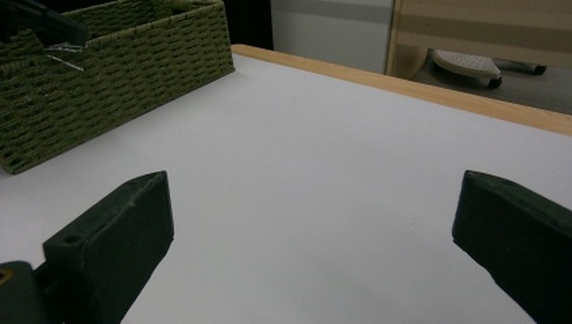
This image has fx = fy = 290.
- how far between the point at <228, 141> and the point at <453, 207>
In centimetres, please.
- My estimate is 26.4 centimetres.
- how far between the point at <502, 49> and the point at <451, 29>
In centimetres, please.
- My estimate is 21.7 centimetres.
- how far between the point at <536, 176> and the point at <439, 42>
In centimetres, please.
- My estimate is 125.4 centimetres.
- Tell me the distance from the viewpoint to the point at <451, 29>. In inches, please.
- 49.6 inches or so.
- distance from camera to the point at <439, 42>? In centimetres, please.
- I'd estimate 132.0 centimetres.
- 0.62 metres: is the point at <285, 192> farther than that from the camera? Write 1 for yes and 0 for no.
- 0
